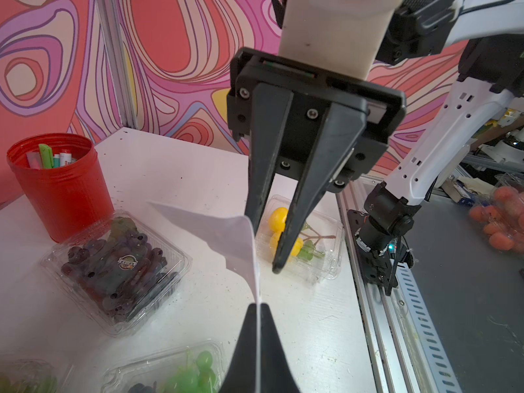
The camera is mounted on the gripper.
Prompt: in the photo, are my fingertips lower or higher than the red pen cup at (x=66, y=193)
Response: lower

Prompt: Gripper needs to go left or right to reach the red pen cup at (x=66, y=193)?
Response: left

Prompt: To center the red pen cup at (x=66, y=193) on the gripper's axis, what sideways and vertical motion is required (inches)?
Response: left: 11.6, then down: 2.6

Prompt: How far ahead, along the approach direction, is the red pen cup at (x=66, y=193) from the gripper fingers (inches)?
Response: 9.5

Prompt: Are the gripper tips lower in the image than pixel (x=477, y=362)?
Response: no

